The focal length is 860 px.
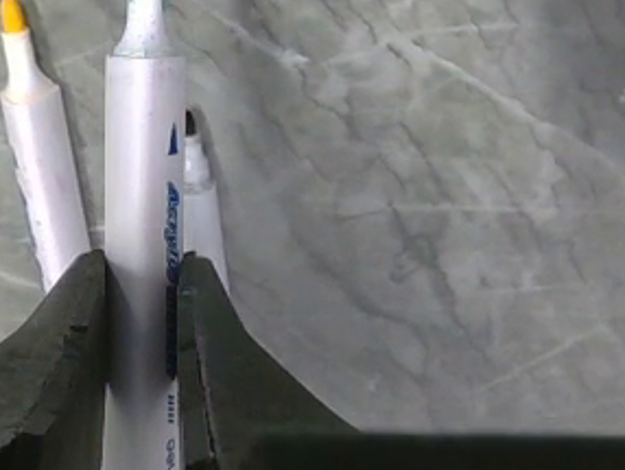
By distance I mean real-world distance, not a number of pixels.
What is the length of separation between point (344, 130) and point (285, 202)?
0.021m

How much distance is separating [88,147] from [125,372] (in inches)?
2.51

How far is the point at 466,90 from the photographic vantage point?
18.2 cm

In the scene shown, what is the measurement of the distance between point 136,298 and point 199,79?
0.059 m

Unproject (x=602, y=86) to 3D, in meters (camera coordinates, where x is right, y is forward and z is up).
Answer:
(0.058, 0.184, 0.031)

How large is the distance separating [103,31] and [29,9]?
0.016 metres

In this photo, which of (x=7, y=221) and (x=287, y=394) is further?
(x=7, y=221)

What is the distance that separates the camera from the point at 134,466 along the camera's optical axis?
0.458 ft

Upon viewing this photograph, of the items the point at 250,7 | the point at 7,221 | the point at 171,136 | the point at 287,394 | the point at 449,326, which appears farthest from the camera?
the point at 449,326

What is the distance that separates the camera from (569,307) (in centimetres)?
21.3

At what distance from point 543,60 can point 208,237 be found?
0.079 metres

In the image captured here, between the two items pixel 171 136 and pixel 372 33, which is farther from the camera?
pixel 372 33

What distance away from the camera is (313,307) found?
20.7 cm

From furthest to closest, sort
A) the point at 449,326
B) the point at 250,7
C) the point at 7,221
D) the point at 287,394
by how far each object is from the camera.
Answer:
the point at 449,326
the point at 7,221
the point at 250,7
the point at 287,394

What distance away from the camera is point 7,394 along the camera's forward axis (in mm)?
84

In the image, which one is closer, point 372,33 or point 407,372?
point 372,33

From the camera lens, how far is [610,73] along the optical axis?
0.183m

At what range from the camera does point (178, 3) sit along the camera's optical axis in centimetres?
16.6

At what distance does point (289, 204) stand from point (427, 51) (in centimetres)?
4.4

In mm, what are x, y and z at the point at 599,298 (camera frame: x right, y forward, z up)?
(65, 213, -14)

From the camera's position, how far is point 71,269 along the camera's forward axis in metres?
0.131

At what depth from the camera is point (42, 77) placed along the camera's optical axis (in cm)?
16.6

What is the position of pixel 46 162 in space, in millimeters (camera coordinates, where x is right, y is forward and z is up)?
(-55, 172, 15)
